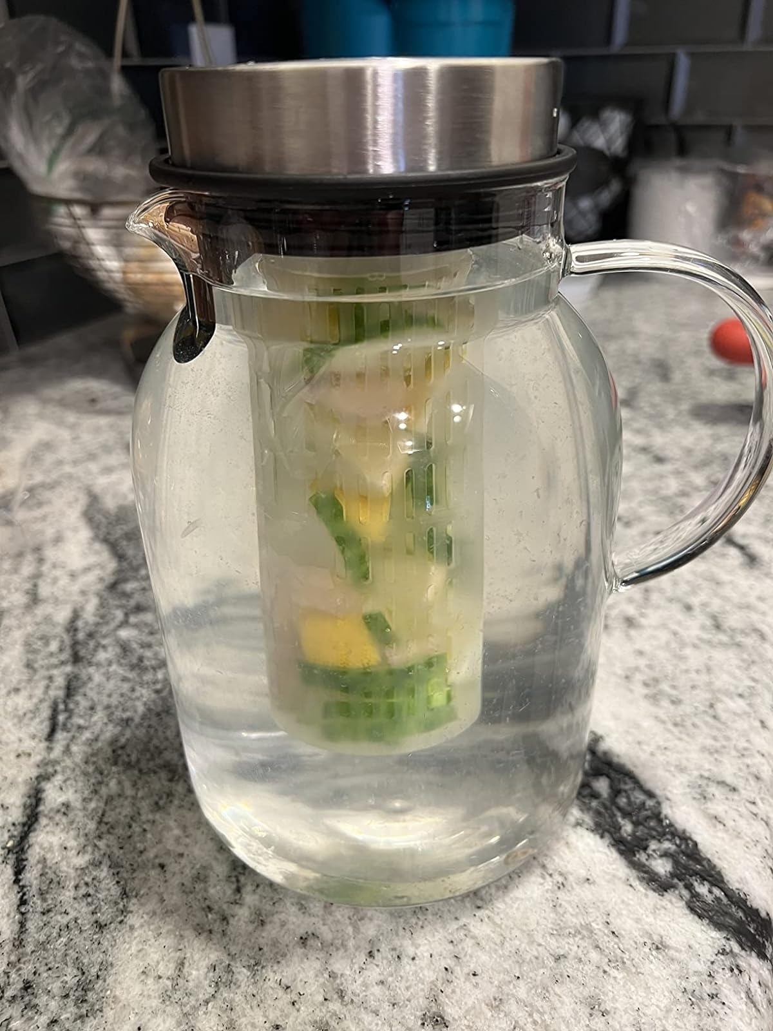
Input: Find the distance between point (276, 522) and the camera. In cm, please. A rough figure will do. Reply in plain English.
Output: From the viewpoint of this photo, point (276, 522) is 39 cm away.
Input: checking depth order, the clear glass body located at (384, 562) or the stainless steel lid located at (362, 116) nearer the camera? Reply in plain English.
Output: Measured from the camera, the closer of the clear glass body located at (384, 562) and the stainless steel lid located at (362, 116) is the stainless steel lid.
Input: Find the distance between the black plastic lid rim located at (363, 183) and the camera. In cm, please. A rough figure will do. Reply in plain English.
Output: In camera coordinates, the black plastic lid rim located at (363, 183) has a depth of 33 cm.
